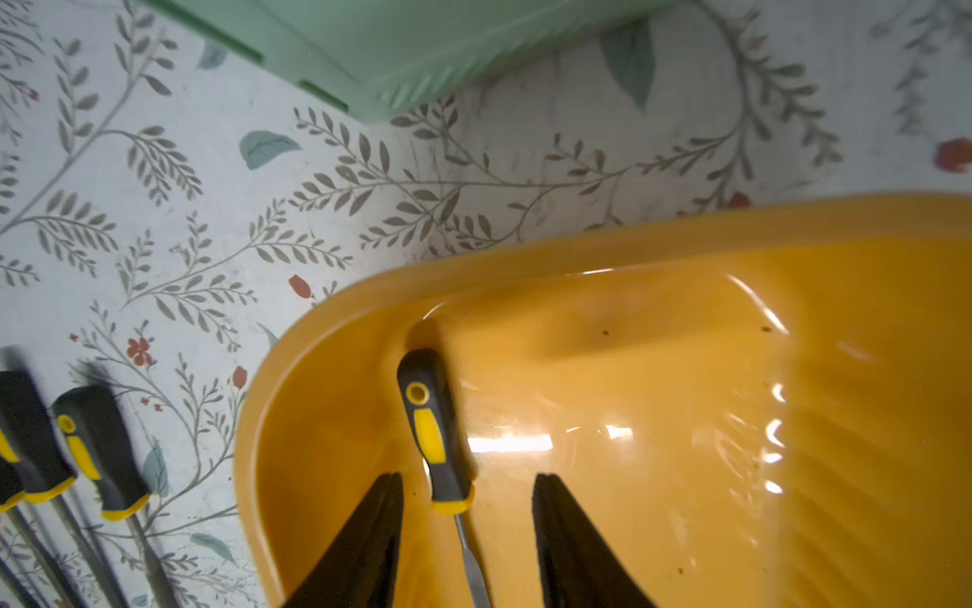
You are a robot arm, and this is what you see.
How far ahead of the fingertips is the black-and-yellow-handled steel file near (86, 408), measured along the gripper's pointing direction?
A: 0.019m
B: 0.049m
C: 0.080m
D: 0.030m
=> B: 0.049m
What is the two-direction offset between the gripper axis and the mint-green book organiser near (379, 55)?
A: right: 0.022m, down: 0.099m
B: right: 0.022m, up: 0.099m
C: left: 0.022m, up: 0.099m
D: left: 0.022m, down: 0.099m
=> C: left: 0.022m, up: 0.099m
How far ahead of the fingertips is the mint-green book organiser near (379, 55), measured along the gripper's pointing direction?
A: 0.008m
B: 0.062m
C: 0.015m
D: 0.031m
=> D: 0.031m
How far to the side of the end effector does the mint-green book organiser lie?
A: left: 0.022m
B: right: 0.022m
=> A: left: 0.022m
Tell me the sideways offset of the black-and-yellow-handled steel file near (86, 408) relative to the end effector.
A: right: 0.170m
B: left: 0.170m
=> B: left: 0.170m
